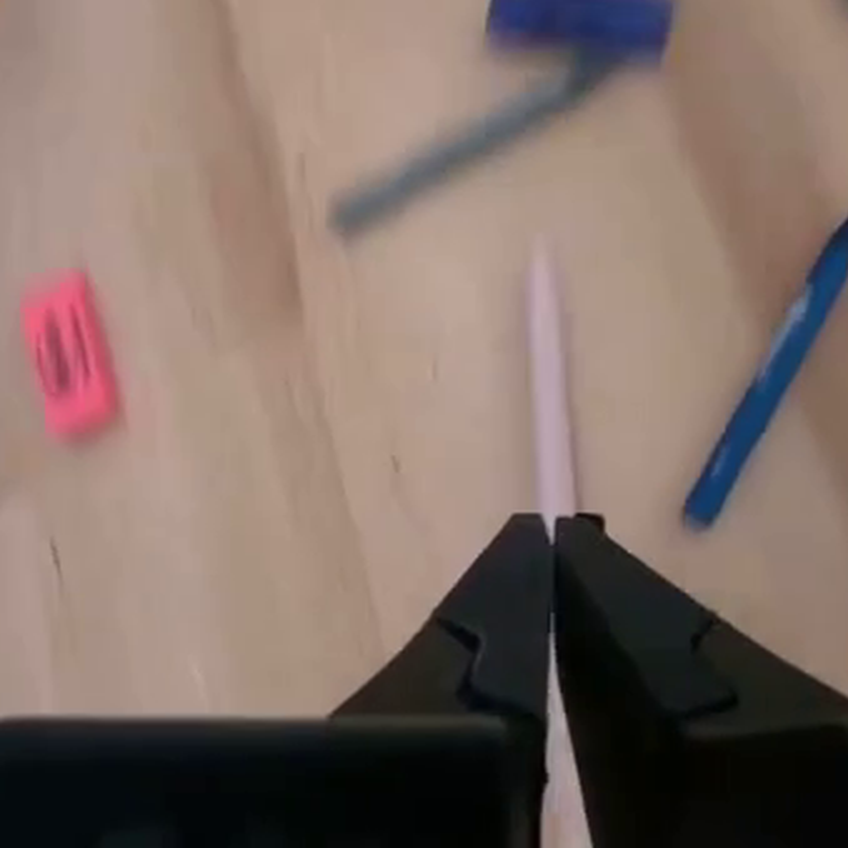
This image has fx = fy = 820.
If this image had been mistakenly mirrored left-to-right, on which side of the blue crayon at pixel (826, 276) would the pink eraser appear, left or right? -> Right
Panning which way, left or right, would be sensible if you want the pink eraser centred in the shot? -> Left
